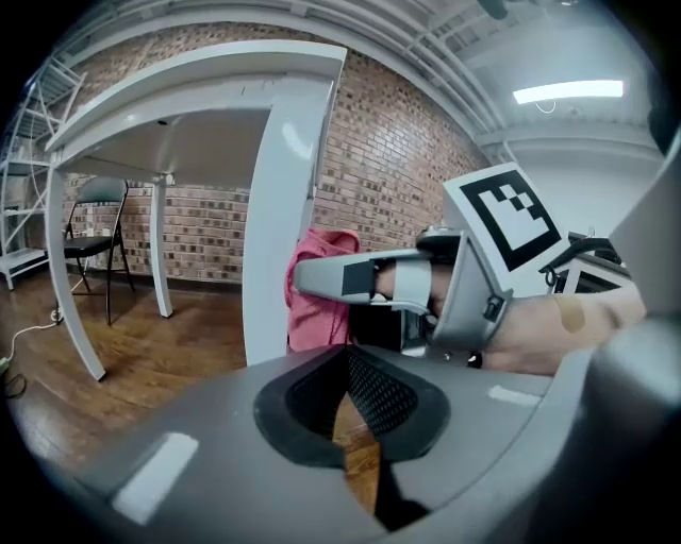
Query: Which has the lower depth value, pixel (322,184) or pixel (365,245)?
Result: Closer: pixel (322,184)
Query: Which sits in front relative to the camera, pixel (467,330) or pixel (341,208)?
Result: That's pixel (467,330).
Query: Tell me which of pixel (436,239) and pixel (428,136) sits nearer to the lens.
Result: Pixel (436,239), by the look of it.
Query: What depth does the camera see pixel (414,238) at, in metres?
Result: I'd say 1.60 m.
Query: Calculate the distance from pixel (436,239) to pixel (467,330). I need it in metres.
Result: Best guess: 0.05 m.
